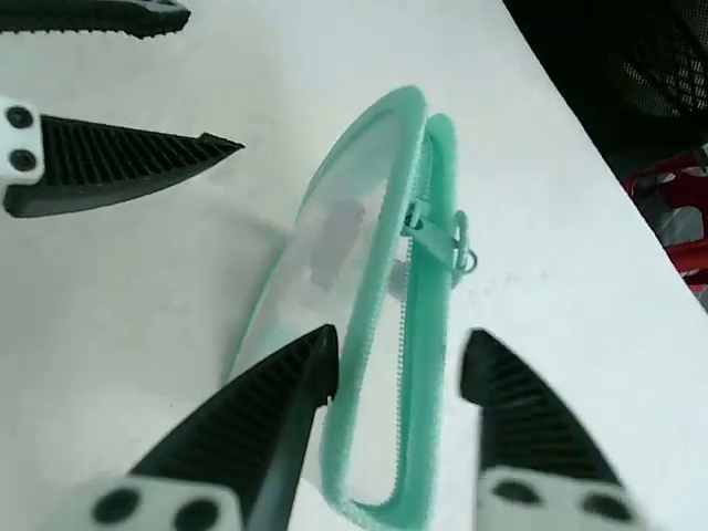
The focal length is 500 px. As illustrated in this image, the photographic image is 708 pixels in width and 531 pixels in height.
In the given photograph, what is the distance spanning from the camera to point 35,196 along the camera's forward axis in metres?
0.129

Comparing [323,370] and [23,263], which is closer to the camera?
[323,370]

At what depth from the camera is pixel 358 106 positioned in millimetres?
357

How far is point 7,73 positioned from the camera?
11.07 inches

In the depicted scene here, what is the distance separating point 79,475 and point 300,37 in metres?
0.304

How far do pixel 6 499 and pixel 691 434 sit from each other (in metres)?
0.511

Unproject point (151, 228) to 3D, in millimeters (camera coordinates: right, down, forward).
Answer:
(-128, -22, 300)

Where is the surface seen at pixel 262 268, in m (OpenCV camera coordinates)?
(-0.066, 0.002, 0.321)

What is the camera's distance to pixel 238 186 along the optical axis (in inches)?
12.64

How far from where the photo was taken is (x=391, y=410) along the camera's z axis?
343 millimetres

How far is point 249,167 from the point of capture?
1.065 feet

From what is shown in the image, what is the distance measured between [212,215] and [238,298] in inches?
2.15

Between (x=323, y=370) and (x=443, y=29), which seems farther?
(x=443, y=29)

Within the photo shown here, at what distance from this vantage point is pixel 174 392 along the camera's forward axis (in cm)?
29.4

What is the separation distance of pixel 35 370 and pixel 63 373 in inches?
0.54

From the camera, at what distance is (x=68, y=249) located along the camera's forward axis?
28.4cm

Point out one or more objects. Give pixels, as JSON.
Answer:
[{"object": "partly unzipped pouch", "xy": [333, 249]}]
